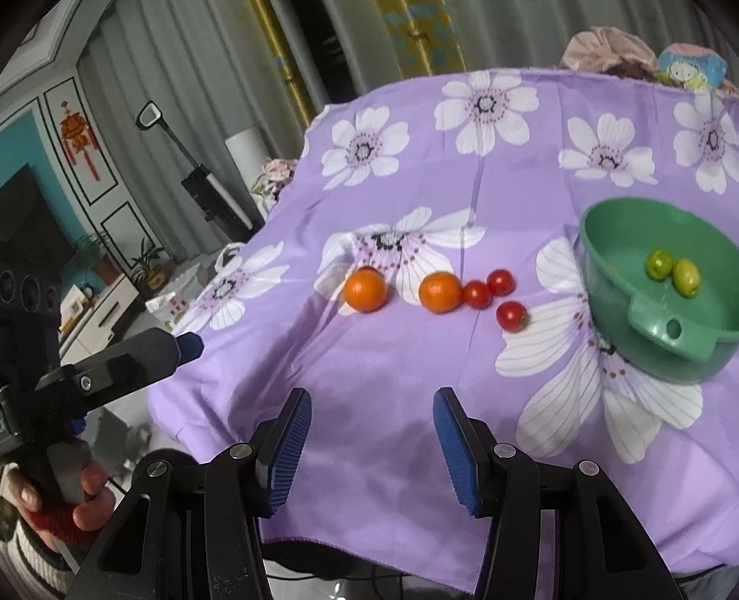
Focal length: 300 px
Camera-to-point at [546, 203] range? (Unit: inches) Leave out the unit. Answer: 14.6
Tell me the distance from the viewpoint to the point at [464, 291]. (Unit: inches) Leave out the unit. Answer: 10.9
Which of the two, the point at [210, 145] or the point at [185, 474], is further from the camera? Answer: point at [210, 145]
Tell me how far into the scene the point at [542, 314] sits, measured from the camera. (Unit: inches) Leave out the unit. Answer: 9.2
